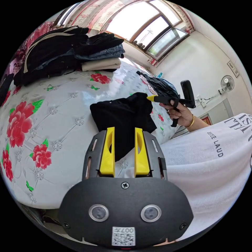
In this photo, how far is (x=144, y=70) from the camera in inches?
72.83

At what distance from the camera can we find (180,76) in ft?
5.64

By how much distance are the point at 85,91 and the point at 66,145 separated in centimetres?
32.9

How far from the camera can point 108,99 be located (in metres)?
0.45

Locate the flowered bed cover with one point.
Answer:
(52, 110)

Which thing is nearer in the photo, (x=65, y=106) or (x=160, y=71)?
(x=65, y=106)

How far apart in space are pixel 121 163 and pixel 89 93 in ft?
1.41

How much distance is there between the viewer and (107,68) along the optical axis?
1.784 ft

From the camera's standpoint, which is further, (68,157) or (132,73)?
(132,73)

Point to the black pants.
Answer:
(123, 115)

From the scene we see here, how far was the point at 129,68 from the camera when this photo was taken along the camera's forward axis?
109.1cm

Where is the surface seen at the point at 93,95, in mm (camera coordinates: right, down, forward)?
(-200, -197, 401)

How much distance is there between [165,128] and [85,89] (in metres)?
0.77

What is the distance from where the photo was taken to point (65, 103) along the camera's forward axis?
0.28m

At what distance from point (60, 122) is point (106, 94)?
1.123 ft

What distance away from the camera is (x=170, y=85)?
1.11 meters

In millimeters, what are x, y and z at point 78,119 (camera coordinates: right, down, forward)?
(-219, -39, 295)

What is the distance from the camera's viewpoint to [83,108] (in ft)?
1.08

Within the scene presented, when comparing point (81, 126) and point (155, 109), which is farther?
point (155, 109)
